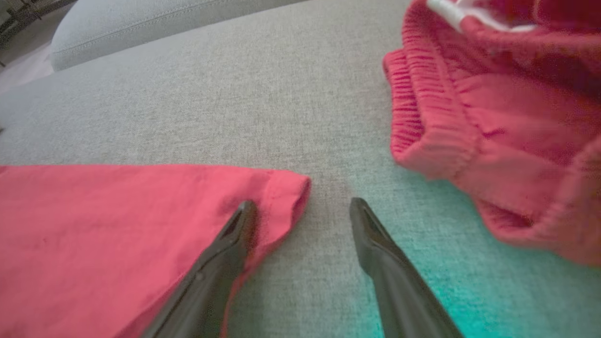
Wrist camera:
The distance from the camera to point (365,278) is 8.4 centimetres.
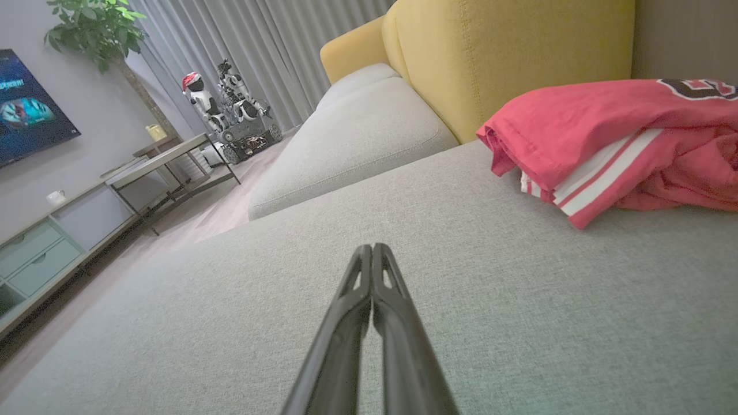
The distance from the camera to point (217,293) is 33.9 centimetres.
